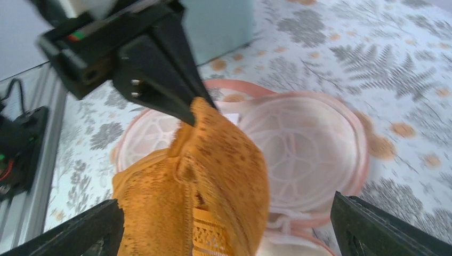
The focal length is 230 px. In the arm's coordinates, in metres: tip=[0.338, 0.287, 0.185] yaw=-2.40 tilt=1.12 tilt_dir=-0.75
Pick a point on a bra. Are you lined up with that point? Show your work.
Bra: pixel (305, 130)
Going straight down, the gripper lands at: (237, 221)
Error right in the picture ≈ 0.067 m
Error up in the picture ≈ 0.152 m
Picture right, in the arm's axes = (cos(yaw), sin(yaw)) = (cos(-2.40), sin(-2.40)) = (-0.737, -0.675)
Picture up, in the arm's axes = (-sin(yaw), cos(yaw)) = (0.675, -0.737)
Move = error right × picture right + error up × picture up = 0.067 × (-0.737, -0.675) + 0.152 × (0.675, -0.737) = (0.053, -0.157) m
Target = tip + move = (0.338, 0.287) + (0.053, -0.157) = (0.391, 0.130) m
Length of the move = √(0.053² + (-0.157)²) = 0.166 m
Lined up (within 0.02 m)? 0.166 ≥ 0.02, so no
